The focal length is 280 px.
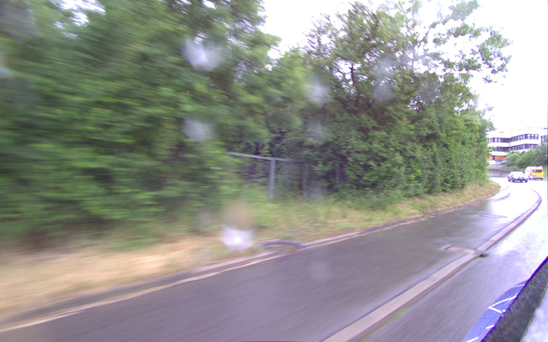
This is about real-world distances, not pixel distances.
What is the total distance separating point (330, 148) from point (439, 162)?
491 cm

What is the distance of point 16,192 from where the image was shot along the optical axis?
3744 millimetres

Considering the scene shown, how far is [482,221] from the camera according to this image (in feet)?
26.8

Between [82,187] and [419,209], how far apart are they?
988 centimetres

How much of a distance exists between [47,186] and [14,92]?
1.22 meters

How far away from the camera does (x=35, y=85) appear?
3704mm

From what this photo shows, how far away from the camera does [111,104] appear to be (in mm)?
4564

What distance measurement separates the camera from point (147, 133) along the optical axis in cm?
533

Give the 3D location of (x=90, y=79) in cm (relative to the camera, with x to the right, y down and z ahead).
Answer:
(-279, -131, 439)

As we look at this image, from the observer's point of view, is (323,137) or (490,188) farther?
(490,188)

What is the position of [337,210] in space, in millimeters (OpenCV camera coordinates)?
(2134, 1291, 8962)

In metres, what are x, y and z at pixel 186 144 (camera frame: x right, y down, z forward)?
(-1.84, -0.50, 6.23)

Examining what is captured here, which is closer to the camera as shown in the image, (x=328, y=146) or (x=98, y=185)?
(x=98, y=185)

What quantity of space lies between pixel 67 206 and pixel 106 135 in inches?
43.6

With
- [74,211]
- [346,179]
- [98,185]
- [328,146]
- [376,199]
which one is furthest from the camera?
[328,146]

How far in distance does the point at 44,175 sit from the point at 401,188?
410 inches

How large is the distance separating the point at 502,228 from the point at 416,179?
3.91m

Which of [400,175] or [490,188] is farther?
[490,188]

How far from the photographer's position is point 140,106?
5.10 metres

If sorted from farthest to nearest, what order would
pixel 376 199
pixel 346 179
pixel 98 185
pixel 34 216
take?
pixel 346 179, pixel 376 199, pixel 98 185, pixel 34 216

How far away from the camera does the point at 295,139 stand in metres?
13.0

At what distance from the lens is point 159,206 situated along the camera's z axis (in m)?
5.60

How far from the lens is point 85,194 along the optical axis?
410cm
